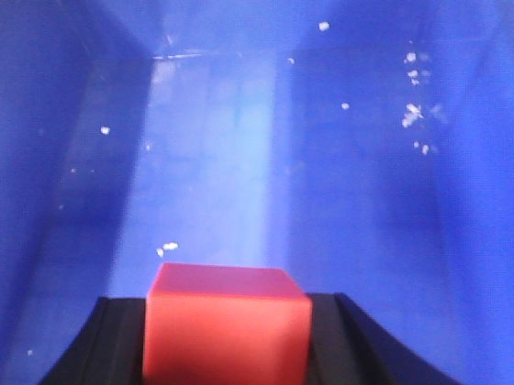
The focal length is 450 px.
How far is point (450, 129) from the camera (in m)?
0.338
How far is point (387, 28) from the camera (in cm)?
40.4
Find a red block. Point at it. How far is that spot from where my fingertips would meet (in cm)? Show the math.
Where the fingertips would meet: pixel (220, 317), depth ≈ 12.0 cm
Red block: pixel (227, 329), depth ≈ 9.0 cm
Forward = object depth - fingertip depth = 9.0 - 12.0 = -3.0 cm
Right of the fingertips ≈ 0.1 cm
Down from the fingertips ≈ -0.5 cm
Distance = √(forward² + right² + down²) = √((-3.0)² + 0.1² + (-0.5)²) = 3.0 cm
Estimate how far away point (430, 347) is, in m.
0.291
